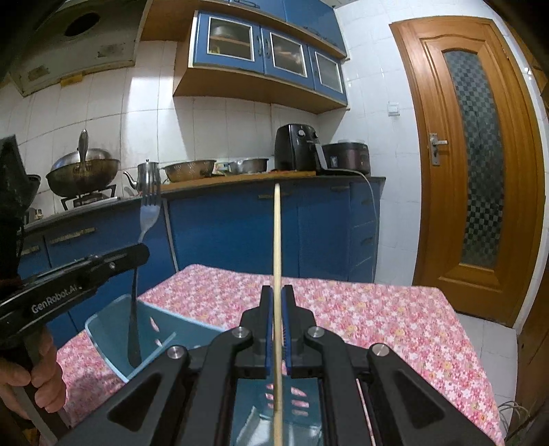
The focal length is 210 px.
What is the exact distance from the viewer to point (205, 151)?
3.319 feet

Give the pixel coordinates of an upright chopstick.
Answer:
(277,240)

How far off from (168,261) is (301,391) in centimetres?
52.2

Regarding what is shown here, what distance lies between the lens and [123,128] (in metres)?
0.713

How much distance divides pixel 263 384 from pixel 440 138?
1315 mm

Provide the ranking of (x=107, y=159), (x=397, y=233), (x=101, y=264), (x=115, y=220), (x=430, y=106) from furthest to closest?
1. (x=397, y=233)
2. (x=430, y=106)
3. (x=107, y=159)
4. (x=115, y=220)
5. (x=101, y=264)

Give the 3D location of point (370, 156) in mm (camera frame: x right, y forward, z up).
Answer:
(637, 1236, 552)

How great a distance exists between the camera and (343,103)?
1.191m

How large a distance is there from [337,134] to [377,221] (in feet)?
2.289

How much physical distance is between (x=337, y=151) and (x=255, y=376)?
1274mm

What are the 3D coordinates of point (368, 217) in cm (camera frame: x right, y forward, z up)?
(55.2, 115.4, 12.5)

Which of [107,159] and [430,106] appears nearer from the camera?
[107,159]

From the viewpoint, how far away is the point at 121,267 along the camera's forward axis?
123 mm

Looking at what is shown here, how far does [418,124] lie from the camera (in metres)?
0.886

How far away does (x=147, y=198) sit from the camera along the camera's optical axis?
0.159m

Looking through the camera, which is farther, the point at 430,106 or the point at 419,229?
the point at 419,229

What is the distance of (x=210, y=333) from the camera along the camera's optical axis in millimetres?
125

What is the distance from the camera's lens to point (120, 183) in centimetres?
77.0
